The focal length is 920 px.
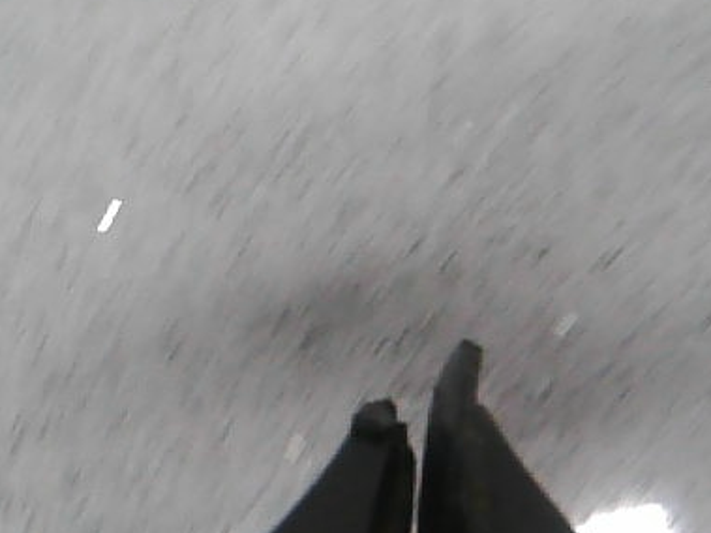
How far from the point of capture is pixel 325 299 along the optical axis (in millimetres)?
284

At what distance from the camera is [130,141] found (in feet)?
0.976

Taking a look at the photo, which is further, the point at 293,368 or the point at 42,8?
the point at 42,8

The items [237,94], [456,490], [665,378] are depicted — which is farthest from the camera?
[237,94]

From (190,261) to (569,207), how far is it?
118mm

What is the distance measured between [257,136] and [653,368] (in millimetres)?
142

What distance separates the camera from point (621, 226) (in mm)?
278

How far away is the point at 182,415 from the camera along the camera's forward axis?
28.4 centimetres

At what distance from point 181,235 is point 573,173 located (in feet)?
0.405

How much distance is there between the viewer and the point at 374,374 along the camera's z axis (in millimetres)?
279

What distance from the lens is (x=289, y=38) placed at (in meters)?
0.297

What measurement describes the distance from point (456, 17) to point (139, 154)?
10.9cm

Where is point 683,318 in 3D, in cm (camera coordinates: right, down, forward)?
(9.9, 1.6, 27.2)

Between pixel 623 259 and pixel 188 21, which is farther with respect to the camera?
pixel 188 21

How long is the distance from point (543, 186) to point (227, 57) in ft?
0.356

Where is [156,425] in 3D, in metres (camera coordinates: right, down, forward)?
(-0.059, 0.048, 0.284)

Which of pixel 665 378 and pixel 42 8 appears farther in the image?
pixel 42 8

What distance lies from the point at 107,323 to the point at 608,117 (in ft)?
0.550

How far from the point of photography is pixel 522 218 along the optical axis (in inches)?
11.06

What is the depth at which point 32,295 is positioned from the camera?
0.294 m

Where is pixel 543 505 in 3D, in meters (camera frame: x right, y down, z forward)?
(0.019, 0.024, 0.092)

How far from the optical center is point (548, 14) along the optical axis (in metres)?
0.289

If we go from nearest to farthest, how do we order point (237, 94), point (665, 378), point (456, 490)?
1. point (456, 490)
2. point (665, 378)
3. point (237, 94)
